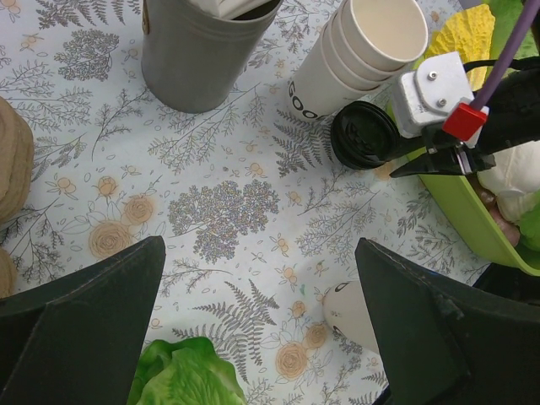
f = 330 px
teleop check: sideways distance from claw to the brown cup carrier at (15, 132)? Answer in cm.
left: 18.1 centimeters
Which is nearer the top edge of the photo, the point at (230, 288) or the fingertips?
the fingertips
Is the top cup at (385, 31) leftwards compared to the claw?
no
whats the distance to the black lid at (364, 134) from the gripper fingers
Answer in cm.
33.7 centimeters
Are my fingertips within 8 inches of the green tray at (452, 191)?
no
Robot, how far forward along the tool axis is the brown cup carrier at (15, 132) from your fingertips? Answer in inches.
4.4 inches
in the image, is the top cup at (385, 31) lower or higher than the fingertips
higher
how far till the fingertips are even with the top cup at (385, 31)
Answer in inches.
9.5 inches
